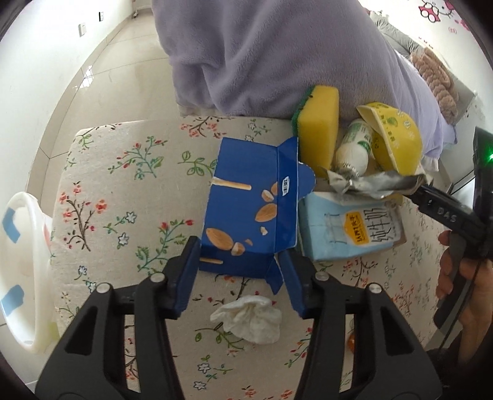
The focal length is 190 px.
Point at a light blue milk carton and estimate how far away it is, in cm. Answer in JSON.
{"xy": [348, 228], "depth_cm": 11.9}
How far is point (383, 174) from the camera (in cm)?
10.1
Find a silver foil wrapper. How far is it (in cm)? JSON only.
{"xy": [367, 182], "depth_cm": 10.8}
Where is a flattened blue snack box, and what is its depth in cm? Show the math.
Pixel: (253, 197)
Endpoints: (209, 191), (297, 218)
Size in pixels = √((297 − 209)² + (218 − 191)²) = 92 px
Real size ≈ 5.7 cm
Distance = focal length × real size ÷ size in pixels = 190 × 5.7 ÷ 92 = 11.8 cm
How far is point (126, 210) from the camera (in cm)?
12.5
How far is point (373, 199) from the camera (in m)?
0.135
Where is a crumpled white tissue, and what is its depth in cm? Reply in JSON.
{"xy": [250, 320], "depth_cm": 9.5}
